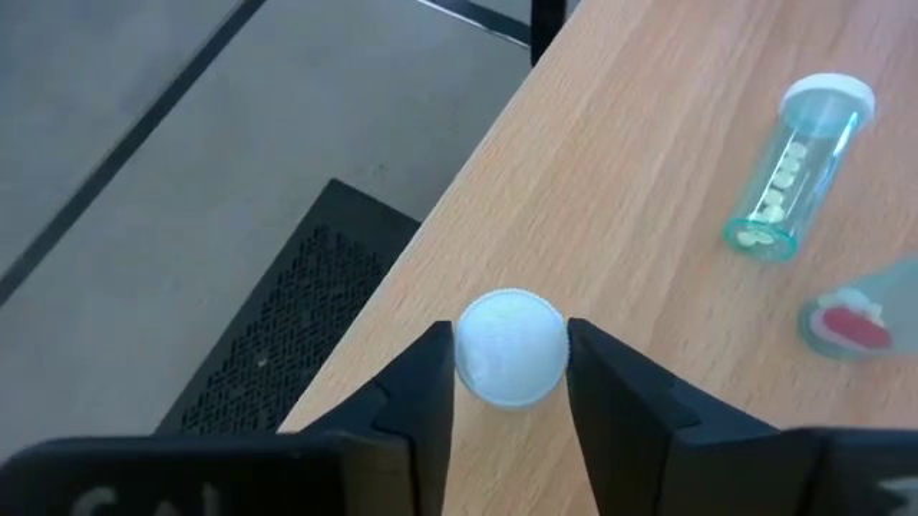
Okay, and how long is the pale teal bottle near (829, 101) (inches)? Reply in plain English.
The estimate for the length of the pale teal bottle near (829, 101) is 2.6 inches.
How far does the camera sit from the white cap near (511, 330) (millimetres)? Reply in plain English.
From the viewpoint of this photo, the white cap near (511, 330) is 102 millimetres away.
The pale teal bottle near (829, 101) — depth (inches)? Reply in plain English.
The range from the camera to the pale teal bottle near (829, 101) is 6.1 inches.
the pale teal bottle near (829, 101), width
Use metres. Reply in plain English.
The real-world width of the pale teal bottle near (829, 101) is close to 0.025 metres.
